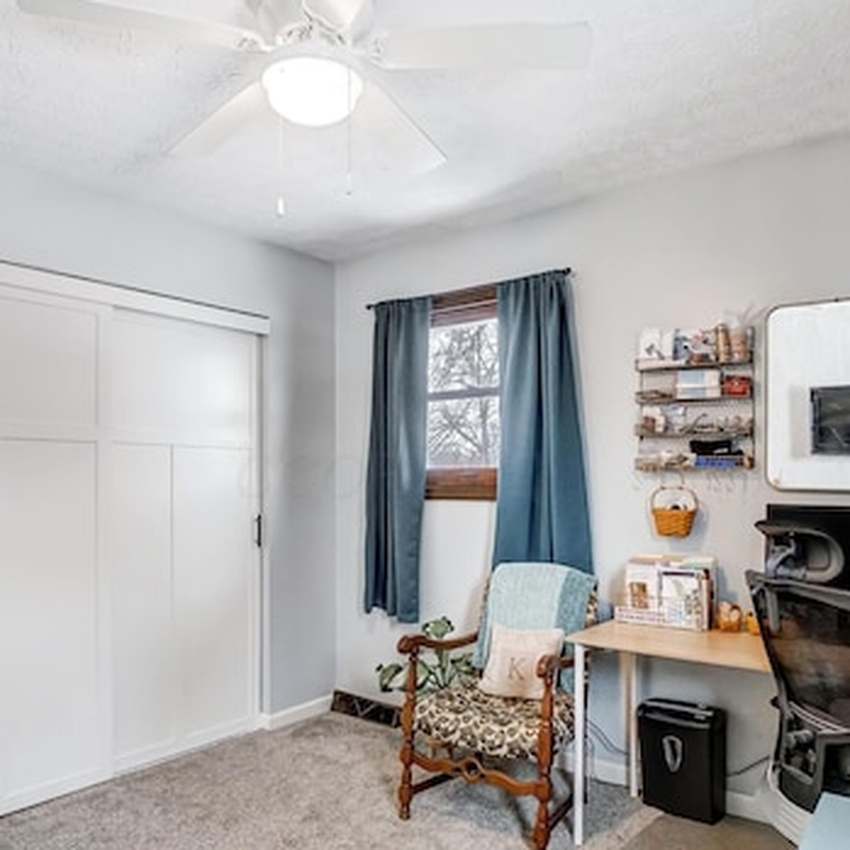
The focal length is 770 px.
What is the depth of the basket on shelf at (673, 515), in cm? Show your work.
Opposite edges: (673, 486), (673, 538)
Actual span ≈ 21.1 cm
Span in the image = 538 - 486 = 52 px
Depth = focal length × actual span / span in the image = 770 × 21.1 / 52 = 312.4 cm
